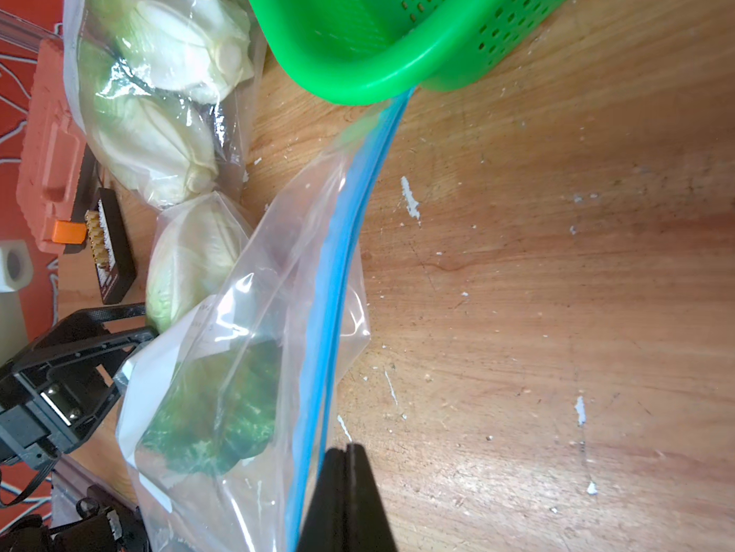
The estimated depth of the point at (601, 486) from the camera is 0.175 m.
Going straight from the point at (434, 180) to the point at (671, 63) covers 0.114 m.
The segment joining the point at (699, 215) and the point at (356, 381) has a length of 0.199 m.
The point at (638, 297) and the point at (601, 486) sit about 0.084 m from each other.
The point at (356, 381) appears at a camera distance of 0.252 m.
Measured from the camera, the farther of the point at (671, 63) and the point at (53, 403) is the point at (53, 403).
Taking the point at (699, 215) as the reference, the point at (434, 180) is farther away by 0.064 m.
